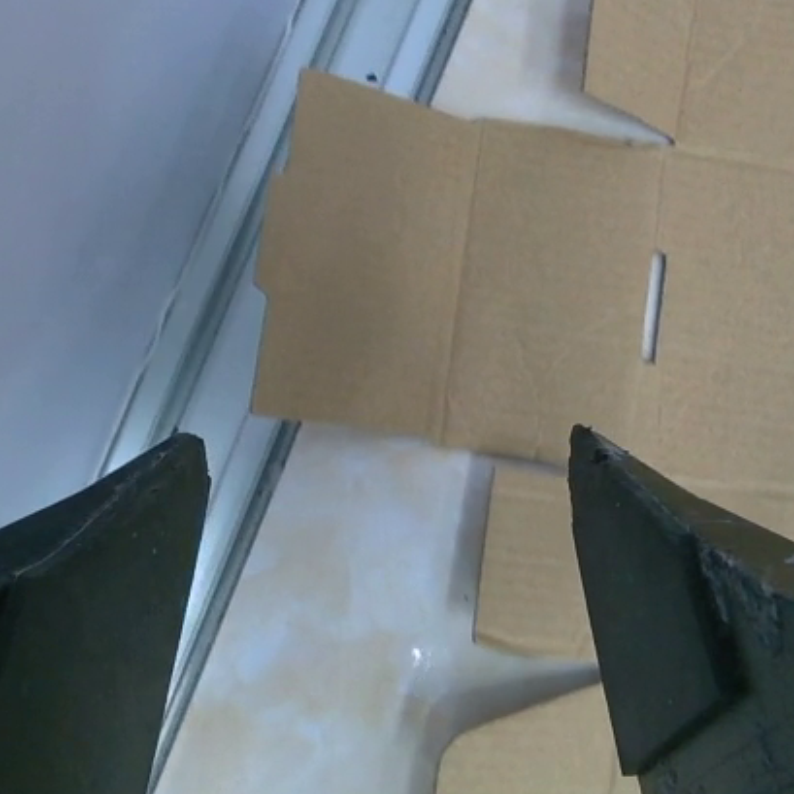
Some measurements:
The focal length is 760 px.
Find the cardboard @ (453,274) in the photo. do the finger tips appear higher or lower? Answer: Lower.
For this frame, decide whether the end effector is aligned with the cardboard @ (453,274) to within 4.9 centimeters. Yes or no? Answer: Yes.
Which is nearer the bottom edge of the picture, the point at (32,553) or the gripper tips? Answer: The point at (32,553).
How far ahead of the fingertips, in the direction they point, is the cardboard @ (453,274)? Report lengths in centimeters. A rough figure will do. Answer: 6 centimeters.
